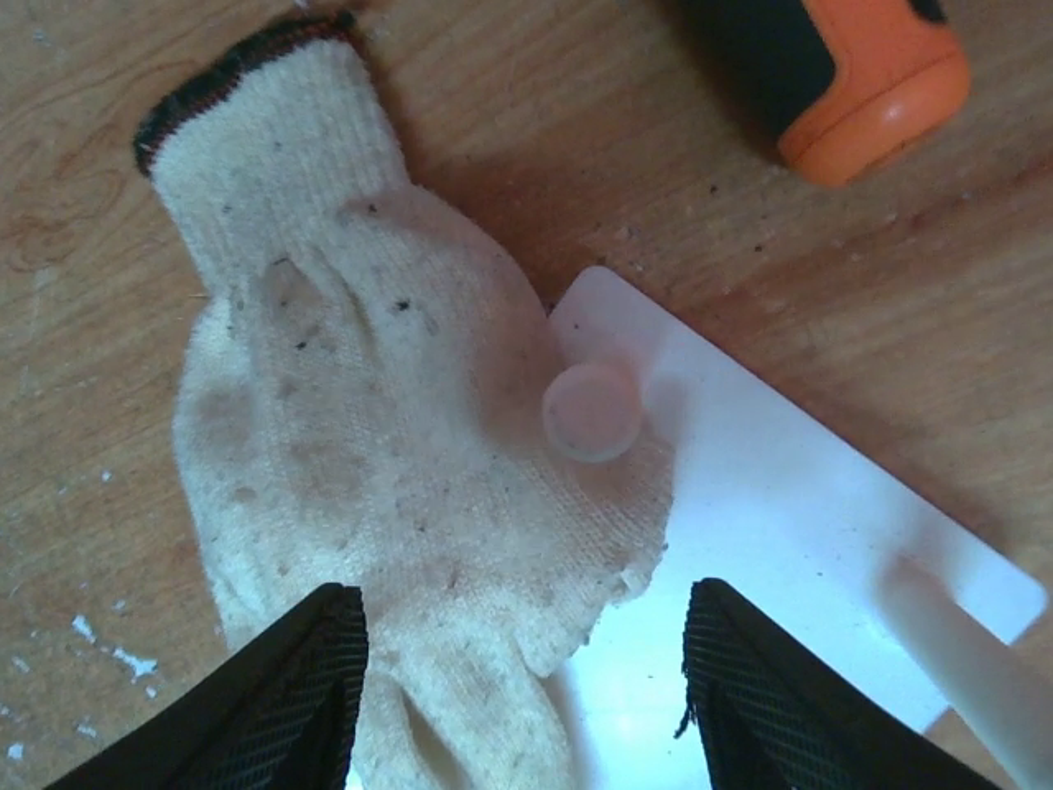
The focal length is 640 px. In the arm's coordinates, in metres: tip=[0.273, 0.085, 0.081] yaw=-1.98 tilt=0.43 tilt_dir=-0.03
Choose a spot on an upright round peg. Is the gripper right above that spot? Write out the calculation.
Upright round peg: pixel (591, 410)
Where the gripper would land: (553, 552)
Gap right in the image: about 0.007 m
Gap up in the image: about 0.027 m
Image right, in the arm's axes = (cos(yaw), sin(yaw)) = (cos(-1.98), sin(-1.98)) = (-0.398, -0.917)
Image up, in the arm's axes = (-sin(yaw), cos(yaw)) = (0.917, -0.398)
Move = gap right * image right + gap up * image up = 0.007 * (-0.398, -0.917) + 0.027 * (0.917, -0.398) = (0.022, -0.017) m
Goal = tip + move = (0.273, 0.085) + (0.022, -0.017) = (0.295, 0.068) m
Length of the move = sqrt(0.022^2 + (-0.017)^2) = 0.028 m
Lined up (within 0.02 m)? 0.028 >= 0.02, so no
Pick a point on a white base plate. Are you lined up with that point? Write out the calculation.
White base plate: pixel (792, 542)
Where the gripper would land: (553, 552)
Gap right in the image: about 0.049 m
Gap up in the image: about -0.004 m
Image right, in the arm's axes = (cos(yaw), sin(yaw)) = (cos(-1.98), sin(-1.98)) = (-0.398, -0.917)
Image up, in the arm's axes = (-sin(yaw), cos(yaw)) = (0.917, -0.398)
Move = gap right * image right + gap up * image up = 0.049 * (-0.398, -0.917) + (-0.004) * (0.917, -0.398) = (-0.023, -0.043) m
Goal = tip + move = (0.273, 0.085) + (-0.023, -0.043) = (0.250, 0.042) m
Length of the move = sqrt((-0.023)^2 + (-0.043)^2) = 0.049 m
Lined up (within 0.02 m)? 0.049 >= 0.02, so no
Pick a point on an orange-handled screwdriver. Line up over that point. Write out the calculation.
Orange-handled screwdriver: pixel (841, 74)
Where the gripper would land: (553, 552)
Gap right in the image: about 0.051 m
Gap up in the image: about 0.086 m
Image right, in the arm's axes = (cos(yaw), sin(yaw)) = (cos(-1.98), sin(-1.98)) = (-0.398, -0.917)
Image up, in the arm's axes = (-sin(yaw), cos(yaw)) = (0.917, -0.398)
Move = gap right * image right + gap up * image up = 0.051 * (-0.398, -0.917) + 0.086 * (0.917, -0.398) = (0.059, -0.081) m
Goal = tip + move = (0.273, 0.085) + (0.059, -0.081) = (0.332, 0.004) m
Length of the move = sqrt(0.059^2 + (-0.081)^2) = 0.100 m
Already lined up (within 0.02 m)? 0.100 >= 0.02, so no
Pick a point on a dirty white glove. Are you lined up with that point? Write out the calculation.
Dirty white glove: pixel (379, 476)
Where the gripper would land: (553, 552)
Gap right in the image: about -0.042 m
Gap up in the image: about 0.010 m
Image right, in the arm's axes = (cos(yaw), sin(yaw)) = (cos(-1.98), sin(-1.98)) = (-0.398, -0.917)
Image up, in the arm's axes = (-sin(yaw), cos(yaw)) = (0.917, -0.398)
Move = gap right * image right + gap up * image up = -0.042 * (-0.398, -0.917) + 0.010 * (0.917, -0.398) = (0.026, 0.035) m
Goal = tip + move = (0.273, 0.085) + (0.026, 0.035) = (0.299, 0.120) m
Length of the move = sqrt(0.026^2 + 0.035^2) = 0.044 m
Lined up (within 0.02 m)? 0.044 >= 0.02, so no
